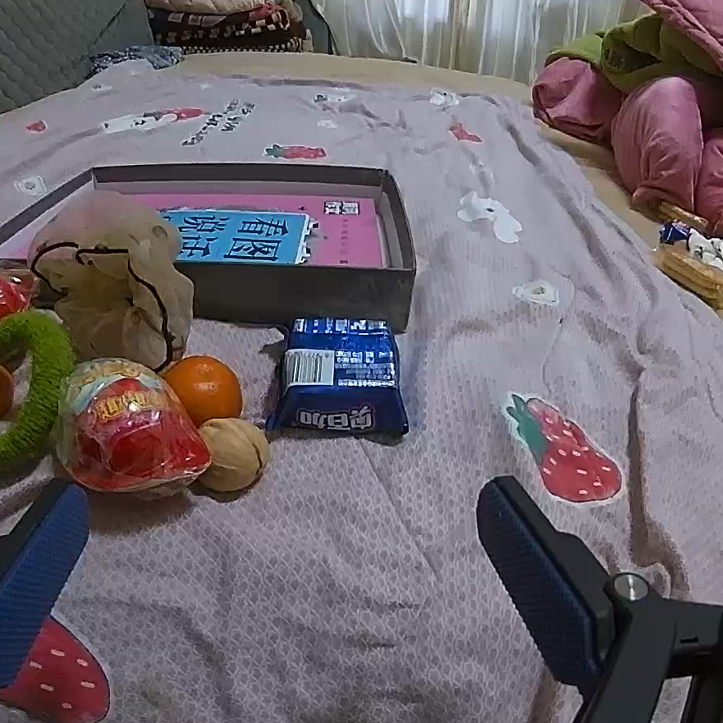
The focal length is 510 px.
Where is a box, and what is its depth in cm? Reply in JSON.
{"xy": [330, 283], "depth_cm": 27.5}
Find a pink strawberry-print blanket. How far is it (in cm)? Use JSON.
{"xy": [316, 650], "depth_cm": 14.8}
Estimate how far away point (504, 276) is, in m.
0.35
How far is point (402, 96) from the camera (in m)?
0.87
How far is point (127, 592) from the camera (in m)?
0.16
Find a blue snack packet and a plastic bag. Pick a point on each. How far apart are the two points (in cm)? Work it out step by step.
Blue snack packet: pixel (339, 376), depth: about 22.6 cm
Plastic bag: pixel (107, 250), depth: about 22.9 cm
Offset in the image plane: about 12.5 cm
Depth offset = 22.9 - 22.6 = 0.3 cm
Total distance = sqrt(offset in the image plane^2 + depth offset^2) = sqrt(12.5^2 + 0.3^2) = 12.5 cm
